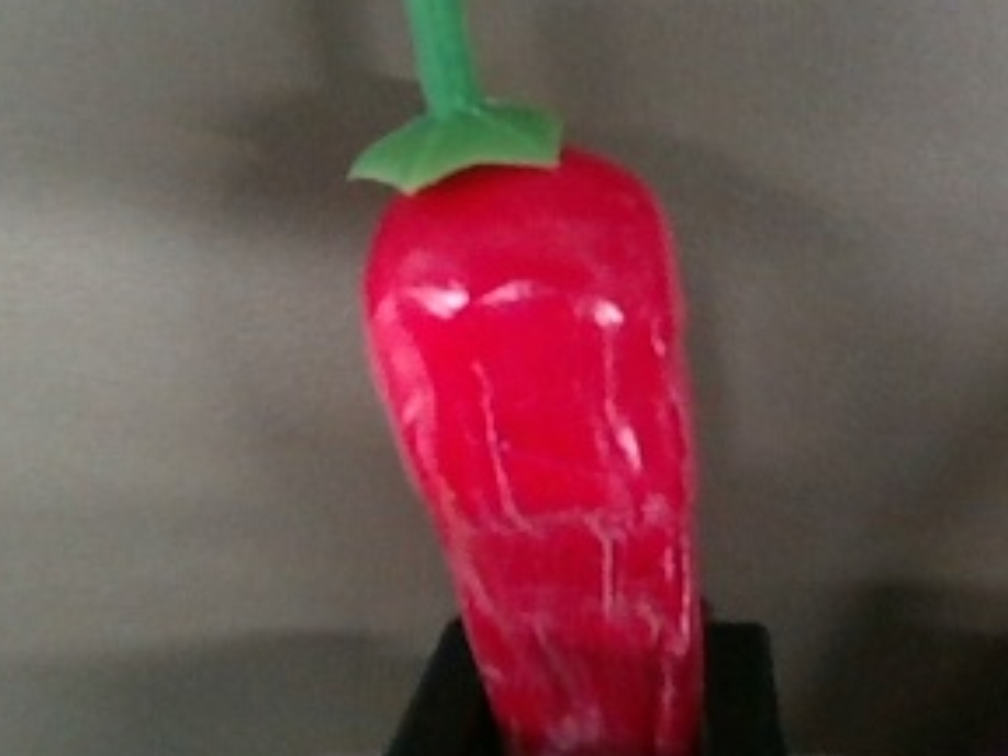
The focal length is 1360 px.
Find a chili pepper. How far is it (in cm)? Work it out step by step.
Position in the image: (519, 299)
Endpoints: (417, 486), (689, 464)
Span in the image = √((689 − 417)² + (486 − 464)²) = 273 px
Real span ≈ 2.4 cm
Distance = focal length × real span ÷ span in the image = 1360 × 2.4 ÷ 273 = 12.0 cm
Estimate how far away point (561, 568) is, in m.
0.123
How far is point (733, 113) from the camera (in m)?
0.141
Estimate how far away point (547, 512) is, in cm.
12.1
